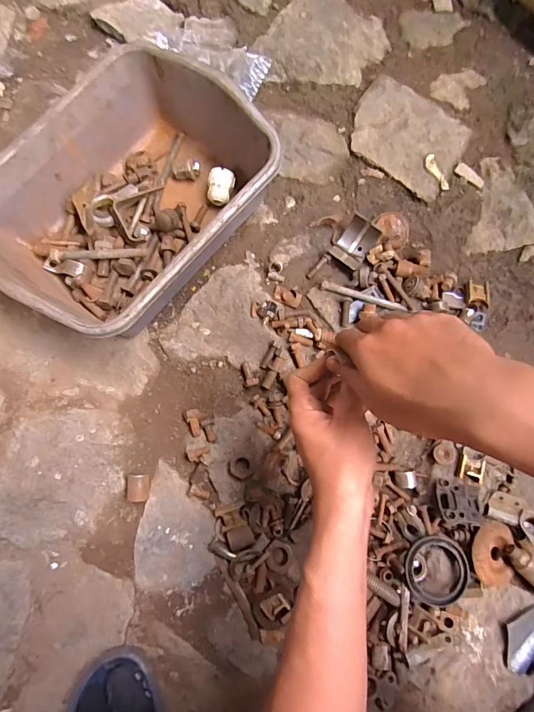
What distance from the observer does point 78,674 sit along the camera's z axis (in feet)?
1.50

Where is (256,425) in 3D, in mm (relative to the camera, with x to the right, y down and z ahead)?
(-13, 88, 513)

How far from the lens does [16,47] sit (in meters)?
0.64

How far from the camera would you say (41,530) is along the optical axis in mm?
487

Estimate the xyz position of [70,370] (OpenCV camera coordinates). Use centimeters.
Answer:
(-26.2, 2.0, 54.3)

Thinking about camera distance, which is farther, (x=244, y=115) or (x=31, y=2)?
(x=31, y=2)

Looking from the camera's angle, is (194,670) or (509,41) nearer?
(194,670)

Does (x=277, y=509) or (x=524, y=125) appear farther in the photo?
(x=524, y=125)

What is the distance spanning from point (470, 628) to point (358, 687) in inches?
10.46

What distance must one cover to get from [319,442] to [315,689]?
0.525 ft

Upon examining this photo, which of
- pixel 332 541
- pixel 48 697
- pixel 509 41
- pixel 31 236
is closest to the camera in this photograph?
pixel 332 541

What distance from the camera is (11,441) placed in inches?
20.20

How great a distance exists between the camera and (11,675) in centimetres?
45.9

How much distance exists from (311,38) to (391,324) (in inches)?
22.54

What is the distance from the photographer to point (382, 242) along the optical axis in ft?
1.85

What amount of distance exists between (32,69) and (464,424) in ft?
2.66

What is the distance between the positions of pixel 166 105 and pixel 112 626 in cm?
66.9

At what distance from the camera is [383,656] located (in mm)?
457

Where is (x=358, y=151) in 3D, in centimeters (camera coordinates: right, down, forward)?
(13.4, -30.1, 59.4)

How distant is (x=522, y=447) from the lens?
20.3 centimetres

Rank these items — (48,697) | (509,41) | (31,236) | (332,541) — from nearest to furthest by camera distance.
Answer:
(332,541), (48,697), (31,236), (509,41)

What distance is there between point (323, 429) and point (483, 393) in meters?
0.14

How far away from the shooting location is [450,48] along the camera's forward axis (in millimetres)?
636
